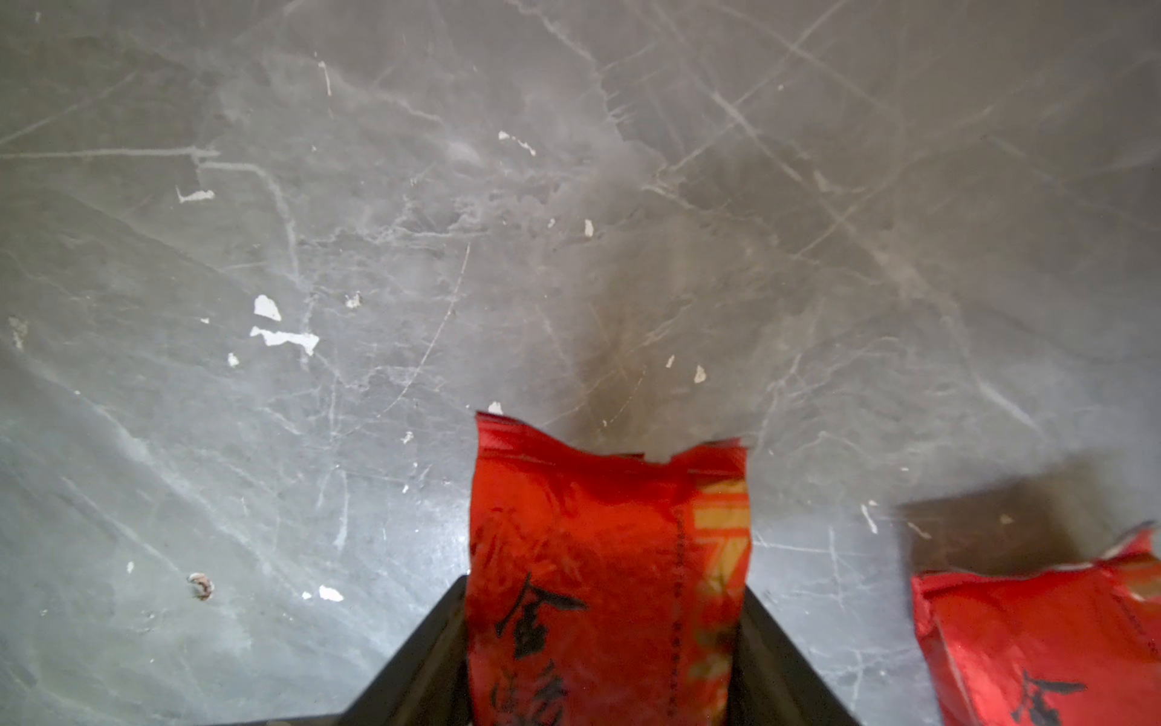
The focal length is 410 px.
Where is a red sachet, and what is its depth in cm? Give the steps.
Position in the image: (610, 542)
Edges: (471, 569), (744, 583)
Size in the image = √((744 − 471)² + (583 − 569)²) = 273 px
Physical size ≈ 5.2 cm
Depth = focal length × physical size ÷ size in the image = 410 × 5.2 ÷ 273 = 7.8 cm
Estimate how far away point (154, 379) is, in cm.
14.2
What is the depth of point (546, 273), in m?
0.127
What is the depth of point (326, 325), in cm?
13.4
